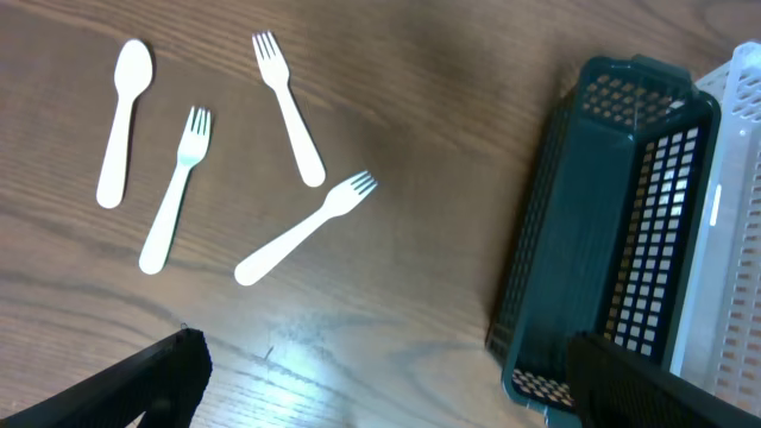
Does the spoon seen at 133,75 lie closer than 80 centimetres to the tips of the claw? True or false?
True.

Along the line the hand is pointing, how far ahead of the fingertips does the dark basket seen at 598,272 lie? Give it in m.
About 0.256 metres.

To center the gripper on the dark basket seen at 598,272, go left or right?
Right.

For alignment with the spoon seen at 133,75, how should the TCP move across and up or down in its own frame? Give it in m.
Left 0.243 metres, then up 0.030 metres.

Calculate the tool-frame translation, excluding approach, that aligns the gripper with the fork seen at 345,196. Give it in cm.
Left 3.7 centimetres, then down 7.8 centimetres.

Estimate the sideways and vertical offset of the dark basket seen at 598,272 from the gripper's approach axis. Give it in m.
Right 0.220 metres, then down 0.154 metres.

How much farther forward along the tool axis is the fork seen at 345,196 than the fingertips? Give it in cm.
About 27.4 centimetres.

